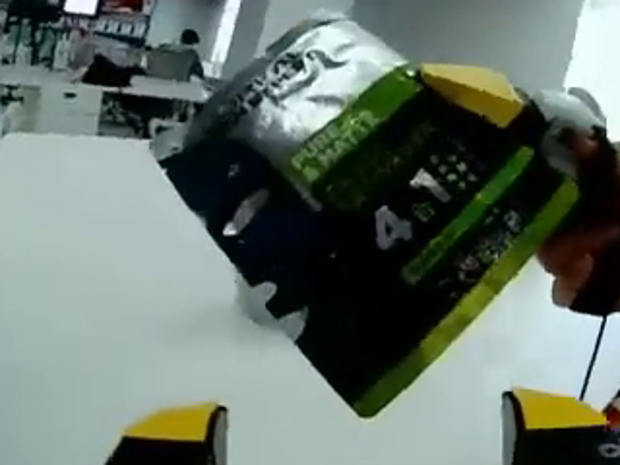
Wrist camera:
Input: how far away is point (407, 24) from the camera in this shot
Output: 324.6 centimeters.
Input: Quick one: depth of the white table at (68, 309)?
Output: 37.1 centimeters.
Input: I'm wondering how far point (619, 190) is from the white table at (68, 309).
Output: 48.0 centimeters.
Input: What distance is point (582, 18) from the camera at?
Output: 198.5 centimeters.
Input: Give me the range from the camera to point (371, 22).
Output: 361.2 centimeters.
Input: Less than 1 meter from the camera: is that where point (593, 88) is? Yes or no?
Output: No.
